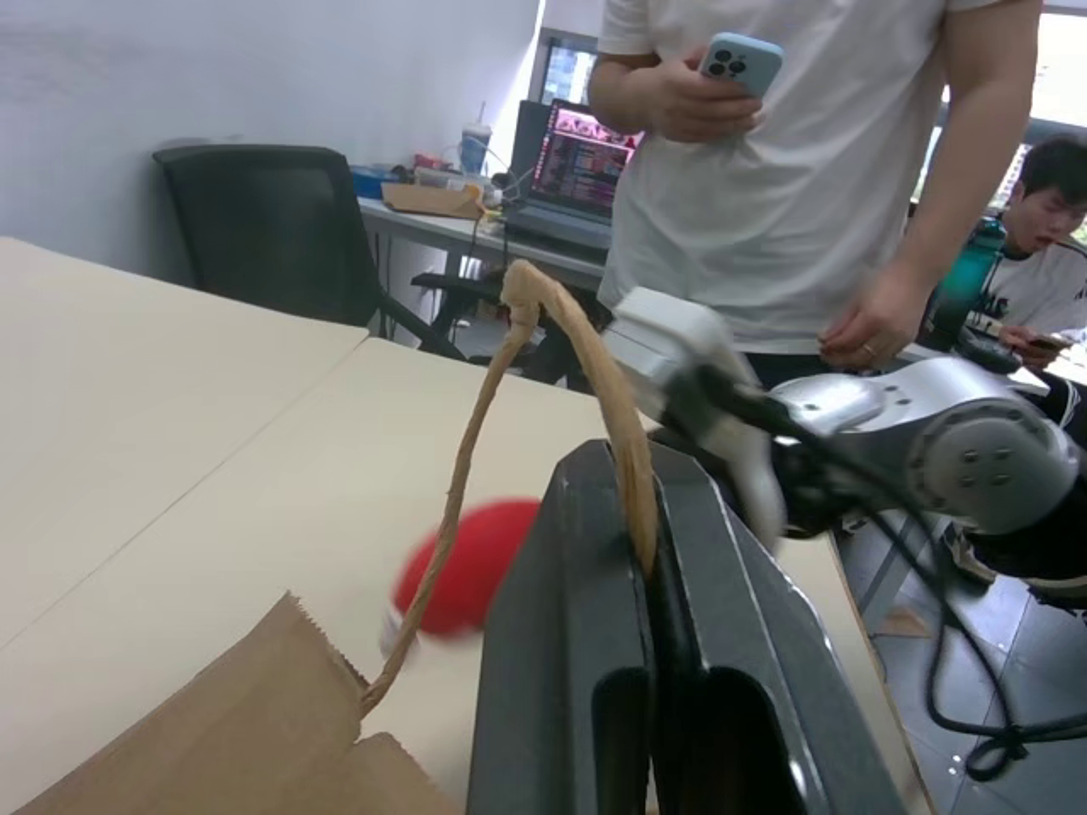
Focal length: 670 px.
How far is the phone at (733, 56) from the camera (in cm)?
72.5
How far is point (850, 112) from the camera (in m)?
0.79
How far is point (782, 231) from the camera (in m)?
0.84
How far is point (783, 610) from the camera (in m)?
0.06
